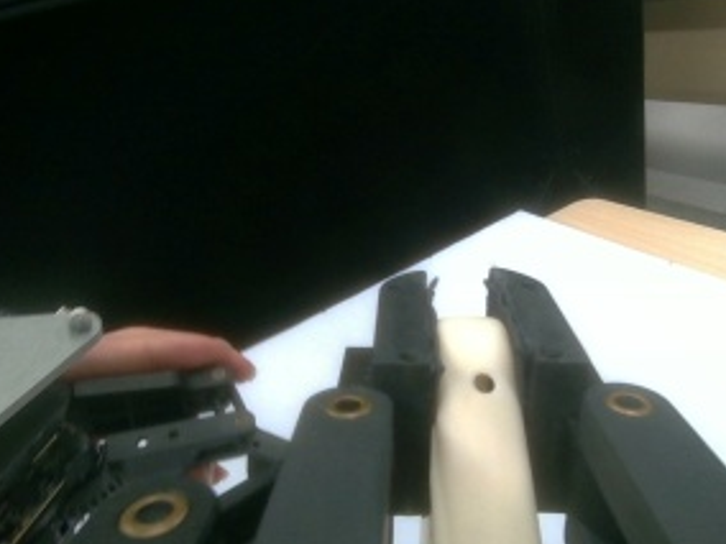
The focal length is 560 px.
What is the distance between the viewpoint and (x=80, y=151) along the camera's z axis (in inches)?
36.91

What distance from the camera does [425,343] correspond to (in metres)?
0.079

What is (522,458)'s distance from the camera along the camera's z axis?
72mm

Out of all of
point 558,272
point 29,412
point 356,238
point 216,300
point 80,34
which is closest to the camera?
point 29,412

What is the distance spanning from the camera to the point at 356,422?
0.067 meters

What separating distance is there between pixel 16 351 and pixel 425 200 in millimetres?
1212

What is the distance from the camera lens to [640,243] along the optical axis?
1.689ft

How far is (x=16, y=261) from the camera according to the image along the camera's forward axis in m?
0.912

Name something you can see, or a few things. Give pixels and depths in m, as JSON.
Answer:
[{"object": "case", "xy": [479, 458], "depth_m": 0.072}]

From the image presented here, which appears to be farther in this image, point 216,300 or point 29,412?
point 216,300

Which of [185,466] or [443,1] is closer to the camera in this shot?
[185,466]

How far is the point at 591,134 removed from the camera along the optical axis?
4.640 feet

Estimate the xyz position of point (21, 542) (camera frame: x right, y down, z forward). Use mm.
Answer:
(-97, 77, 165)

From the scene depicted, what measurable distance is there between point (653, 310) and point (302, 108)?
2.883 ft

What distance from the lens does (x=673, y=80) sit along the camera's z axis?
1.706 m

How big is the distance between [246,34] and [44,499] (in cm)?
103.3

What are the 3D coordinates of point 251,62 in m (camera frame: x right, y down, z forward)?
(-0.206, -0.394, 1.068)

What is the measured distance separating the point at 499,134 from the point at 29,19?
3.318ft
